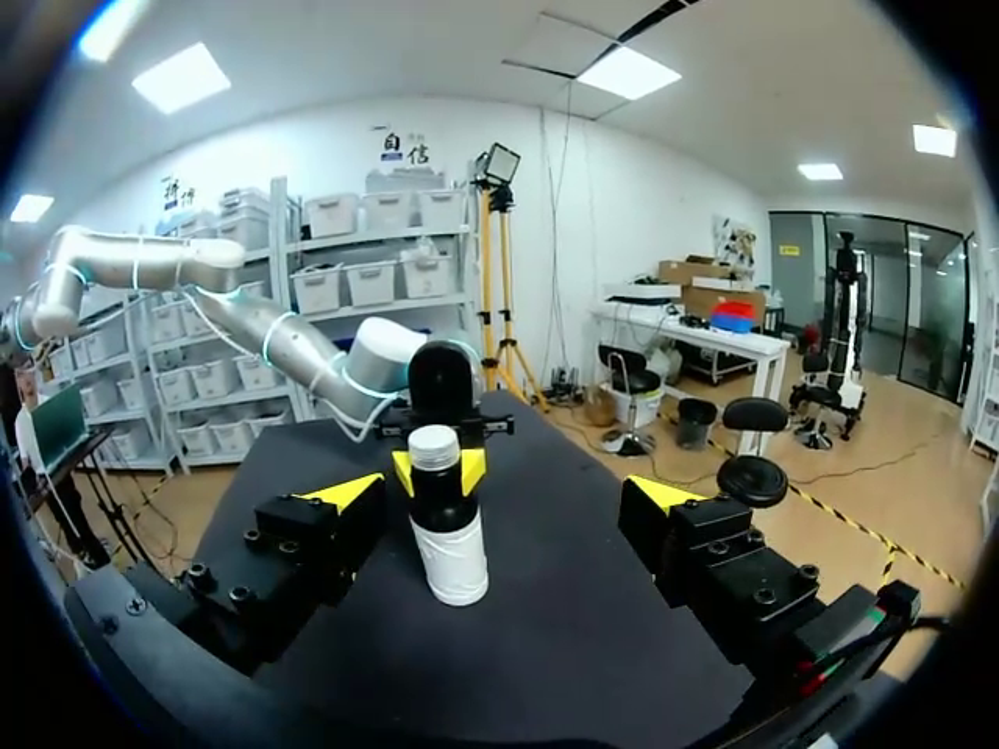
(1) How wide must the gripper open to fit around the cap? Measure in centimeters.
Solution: 4.0 centimeters
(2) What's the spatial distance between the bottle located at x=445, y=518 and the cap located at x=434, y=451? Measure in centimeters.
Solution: 6.1 centimeters
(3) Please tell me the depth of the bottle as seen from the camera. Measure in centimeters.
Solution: 24.7 centimeters
